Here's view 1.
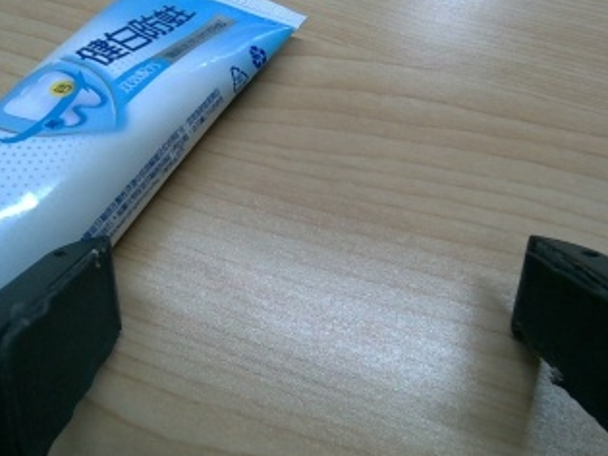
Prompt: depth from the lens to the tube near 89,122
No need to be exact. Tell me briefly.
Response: It's about 9cm away.

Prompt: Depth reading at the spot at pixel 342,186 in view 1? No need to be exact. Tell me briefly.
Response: About 12cm.

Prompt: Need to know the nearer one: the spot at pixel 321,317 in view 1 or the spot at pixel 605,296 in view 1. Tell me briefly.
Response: The spot at pixel 605,296 in view 1 is closer.

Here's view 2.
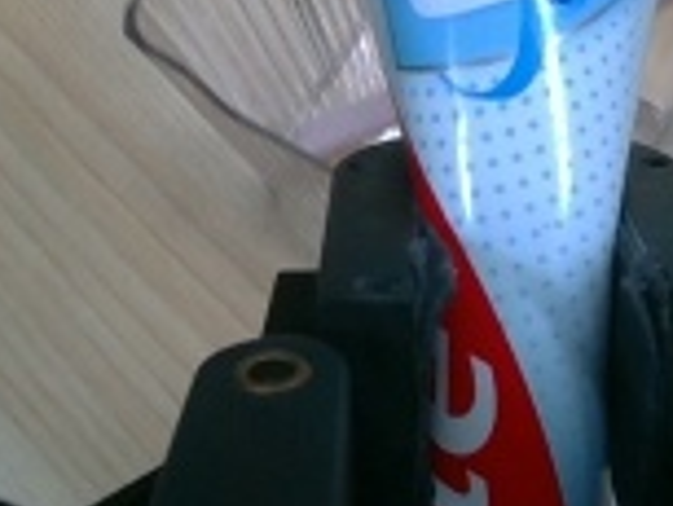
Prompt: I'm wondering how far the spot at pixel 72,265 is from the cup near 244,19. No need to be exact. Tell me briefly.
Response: Estimated: 10cm.

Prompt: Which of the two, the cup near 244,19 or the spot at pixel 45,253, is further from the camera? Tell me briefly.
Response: The spot at pixel 45,253 is more distant.

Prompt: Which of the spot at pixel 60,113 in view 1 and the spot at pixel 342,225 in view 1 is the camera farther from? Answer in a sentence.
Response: The farther one is the spot at pixel 342,225 in view 1.

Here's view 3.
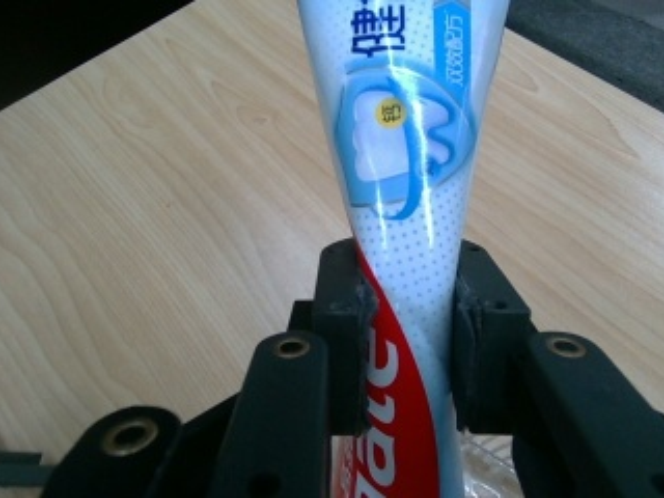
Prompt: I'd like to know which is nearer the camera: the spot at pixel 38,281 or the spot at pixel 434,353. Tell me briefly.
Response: I'd say the spot at pixel 434,353.

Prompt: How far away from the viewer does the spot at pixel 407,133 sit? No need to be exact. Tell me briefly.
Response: That's 8cm.

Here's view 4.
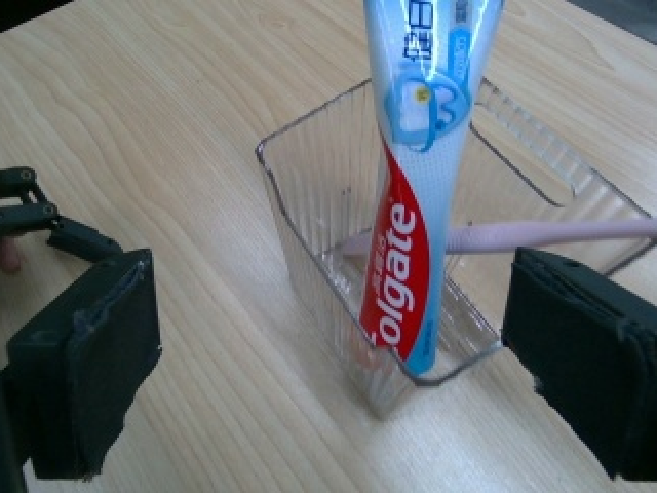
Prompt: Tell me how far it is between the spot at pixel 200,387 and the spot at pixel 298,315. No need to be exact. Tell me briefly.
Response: Close to 7cm.

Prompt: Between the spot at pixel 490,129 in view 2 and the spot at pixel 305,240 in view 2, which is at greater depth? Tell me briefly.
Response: The spot at pixel 305,240 in view 2 sits farther back.

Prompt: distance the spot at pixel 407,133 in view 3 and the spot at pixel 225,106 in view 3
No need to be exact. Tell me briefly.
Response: They're about 30cm apart.

